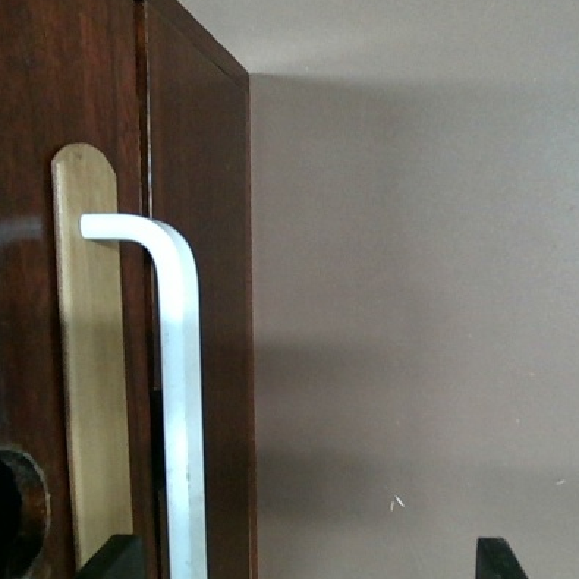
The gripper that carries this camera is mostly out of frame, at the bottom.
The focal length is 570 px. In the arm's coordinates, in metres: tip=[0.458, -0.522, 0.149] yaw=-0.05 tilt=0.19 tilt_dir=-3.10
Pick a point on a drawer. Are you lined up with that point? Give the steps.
Drawer: at (91, 437)
Spot straight below the gripper: (379, 434)
Error right in the picture ≈ -0.068 m
Error up in the picture ≈ 0.036 m
Picture right, in the arm's axes = (cos(yaw), sin(yaw)) = (cos(-0.05), sin(-0.05)) = (0.999, -0.050)
Picture up, in the arm's axes = (-sin(yaw), cos(yaw)) = (0.050, 0.999)
Move = error right × picture right + error up × picture up = -0.068 × (0.999, -0.050) + 0.036 × (0.050, 0.999) = (-0.066, 0.039) m
Goal = tip + move = (0.458, -0.522) + (-0.066, 0.039) = (0.392, -0.483) m
Distance to move = √((-0.066)² + 0.039²) = 0.077 m
Lined up (within 0.02 m)? 0.077 ≥ 0.02, so no
